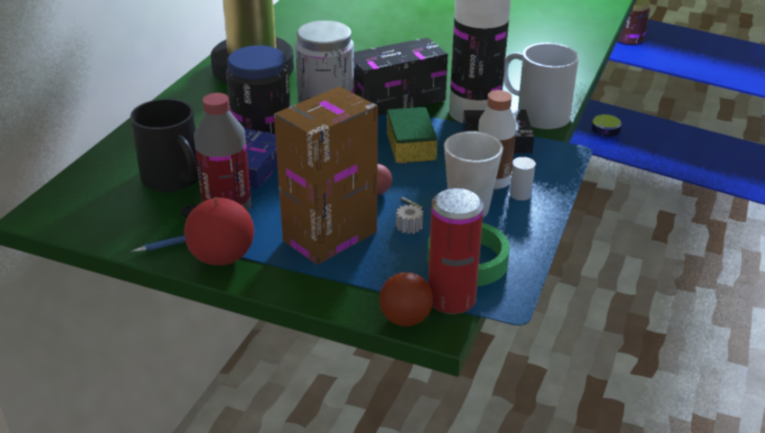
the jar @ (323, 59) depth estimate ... 128cm.
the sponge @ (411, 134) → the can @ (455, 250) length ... 33cm.
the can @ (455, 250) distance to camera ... 97cm.
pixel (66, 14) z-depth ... 130cm.
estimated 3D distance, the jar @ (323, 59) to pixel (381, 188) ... 22cm.
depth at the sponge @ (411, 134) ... 126cm.
